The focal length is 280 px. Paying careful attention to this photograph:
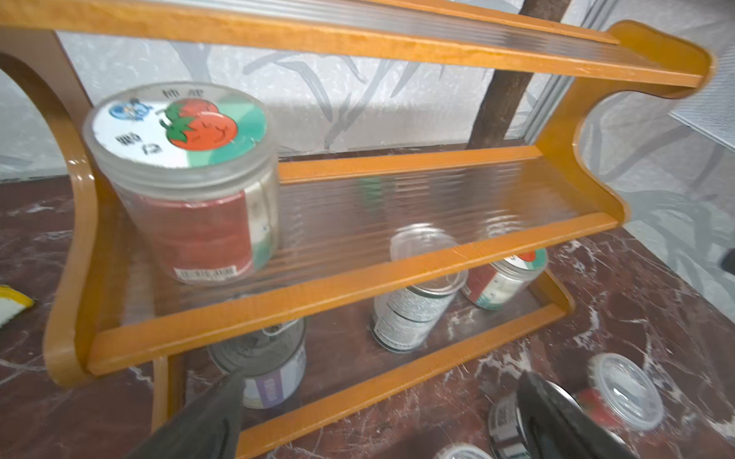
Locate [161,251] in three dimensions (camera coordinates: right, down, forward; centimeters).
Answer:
(-11.5, 1.1, 16.1)

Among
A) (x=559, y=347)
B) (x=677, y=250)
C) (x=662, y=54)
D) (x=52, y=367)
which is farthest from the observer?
(x=677, y=250)

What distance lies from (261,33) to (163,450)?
123 mm

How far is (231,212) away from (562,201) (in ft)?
1.169

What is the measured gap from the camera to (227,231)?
0.159 metres

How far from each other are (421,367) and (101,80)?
54.3 centimetres

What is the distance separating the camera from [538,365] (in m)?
0.358

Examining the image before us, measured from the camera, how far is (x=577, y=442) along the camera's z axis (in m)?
0.064

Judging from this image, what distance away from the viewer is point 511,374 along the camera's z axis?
34.4cm

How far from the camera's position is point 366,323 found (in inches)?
13.80

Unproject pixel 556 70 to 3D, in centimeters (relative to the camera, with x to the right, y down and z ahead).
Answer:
(11.8, -9.3, 16.9)

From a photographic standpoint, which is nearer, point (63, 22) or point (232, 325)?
point (63, 22)

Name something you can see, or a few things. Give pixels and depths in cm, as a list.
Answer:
- short purple-labelled tin (267,370): 21.1 cm

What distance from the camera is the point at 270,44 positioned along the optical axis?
0.359ft

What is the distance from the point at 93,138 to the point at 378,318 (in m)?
0.254

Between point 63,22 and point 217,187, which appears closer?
point 63,22

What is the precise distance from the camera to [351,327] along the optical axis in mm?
345

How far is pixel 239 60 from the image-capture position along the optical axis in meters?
0.439
